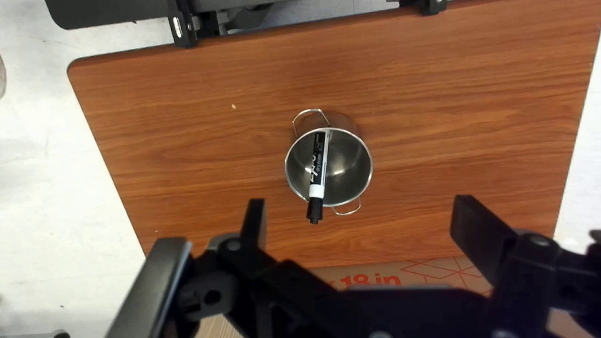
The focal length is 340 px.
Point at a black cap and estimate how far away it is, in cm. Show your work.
Pixel: (316, 202)
Edges: (314, 223), (315, 197)
Apparent size = sqrt((315 - 314)**2 + (223 - 197)**2) = 26 px
Real size ~ 2.8 cm
Distance = focal length * real size / apparent size = 340 * 2.8 / 26 = 36.6 cm
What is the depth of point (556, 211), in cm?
47.1
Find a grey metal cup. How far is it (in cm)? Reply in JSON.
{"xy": [349, 168], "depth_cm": 44.5}
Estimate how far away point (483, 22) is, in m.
0.36
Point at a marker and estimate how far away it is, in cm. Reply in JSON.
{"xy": [322, 135], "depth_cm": 37.8}
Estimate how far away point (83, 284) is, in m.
1.81
